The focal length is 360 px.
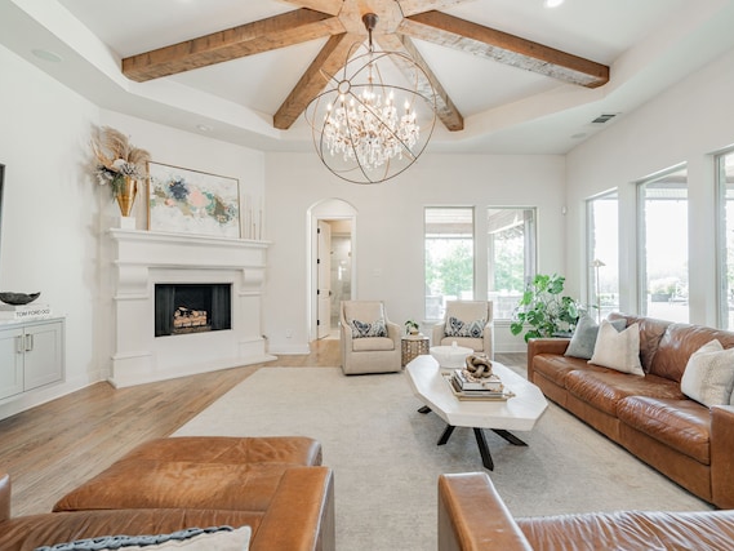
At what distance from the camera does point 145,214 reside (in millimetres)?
4601

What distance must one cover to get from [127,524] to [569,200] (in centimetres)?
630

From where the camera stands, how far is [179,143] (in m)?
4.88

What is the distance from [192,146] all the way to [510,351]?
561 cm

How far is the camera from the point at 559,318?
16.3ft

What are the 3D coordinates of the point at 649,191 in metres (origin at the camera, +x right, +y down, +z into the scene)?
(3.33, -0.99, 4.11)

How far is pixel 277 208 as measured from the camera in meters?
5.69

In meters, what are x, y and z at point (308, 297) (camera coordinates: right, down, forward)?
(-0.95, 0.36, 5.99)

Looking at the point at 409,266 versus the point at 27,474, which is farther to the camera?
the point at 409,266

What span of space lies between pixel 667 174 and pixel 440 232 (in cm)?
300

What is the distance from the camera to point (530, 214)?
19.2 feet

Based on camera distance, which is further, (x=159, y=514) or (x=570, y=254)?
(x=570, y=254)

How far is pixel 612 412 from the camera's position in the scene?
8.15ft

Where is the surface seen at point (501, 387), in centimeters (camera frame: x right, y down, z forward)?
(89, 74, 234)

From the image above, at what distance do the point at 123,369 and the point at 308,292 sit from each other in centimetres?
269

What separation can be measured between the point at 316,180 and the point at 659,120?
14.4 feet

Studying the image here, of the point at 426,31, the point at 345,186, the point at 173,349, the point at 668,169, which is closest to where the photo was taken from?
the point at 426,31

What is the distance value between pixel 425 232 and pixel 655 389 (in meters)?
3.81

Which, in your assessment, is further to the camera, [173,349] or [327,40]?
[173,349]

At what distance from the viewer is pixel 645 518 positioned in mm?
1188

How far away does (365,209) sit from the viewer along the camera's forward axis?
18.9 ft

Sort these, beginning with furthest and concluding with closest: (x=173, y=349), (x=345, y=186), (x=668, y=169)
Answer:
1. (x=345, y=186)
2. (x=173, y=349)
3. (x=668, y=169)

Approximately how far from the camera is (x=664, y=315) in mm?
3856
